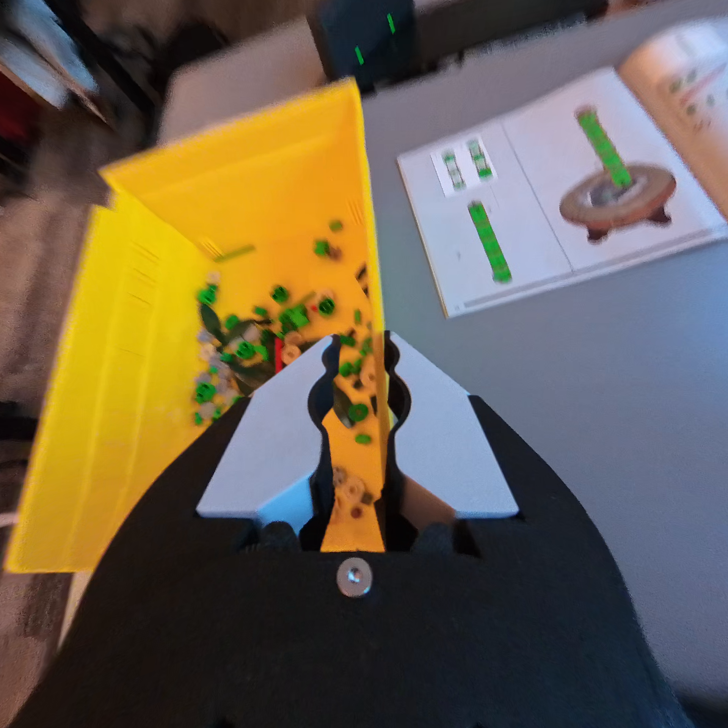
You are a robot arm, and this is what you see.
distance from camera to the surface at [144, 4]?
Looks like 2274mm.
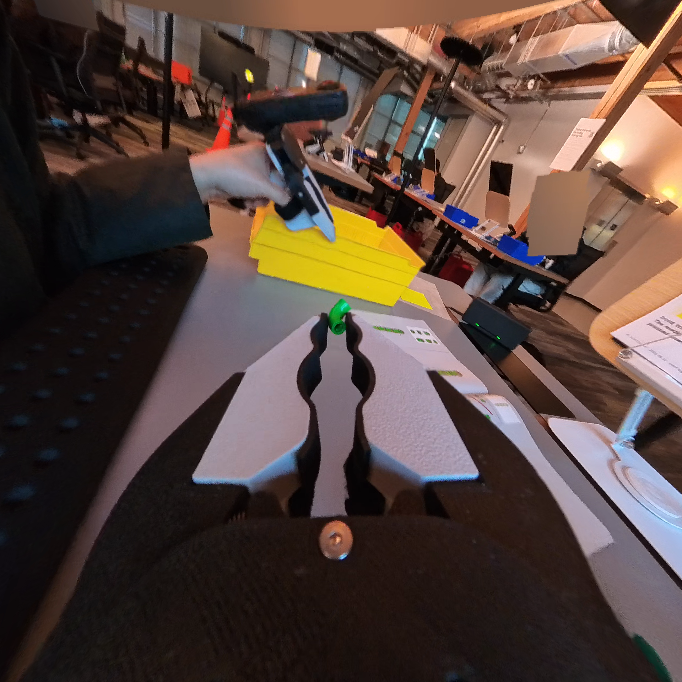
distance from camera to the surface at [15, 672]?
Looks like 119mm.
